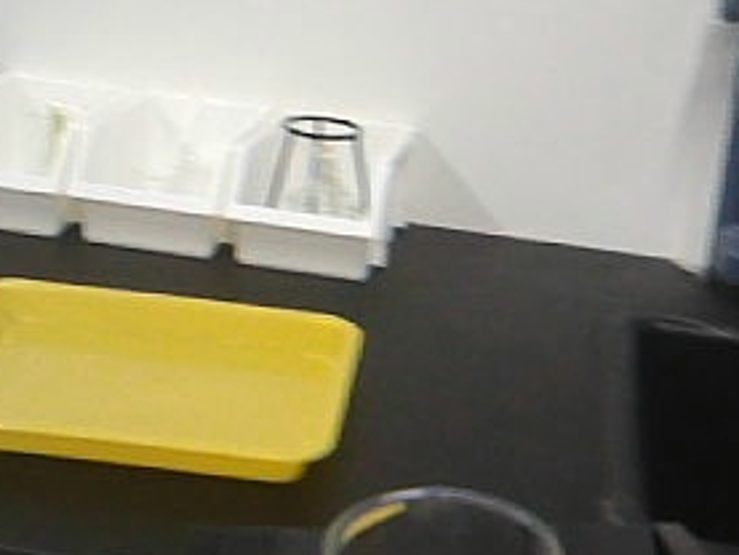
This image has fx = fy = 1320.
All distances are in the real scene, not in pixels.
* **straight-line distance the point at (62, 129) to the point at (710, 209):** 0.71 m
* **straight-line distance the point at (313, 62) to the point at (540, 244):** 0.32 m
* **straight-line distance the point at (481, 25) to the point at (502, 417):** 0.54 m
* **the point at (502, 417) depth (from camera):** 1.04 m
* **the point at (710, 209) vs the point at (268, 358) nearer camera:** the point at (268, 358)
* **sensor-to-point at (313, 62) distance:** 1.47 m
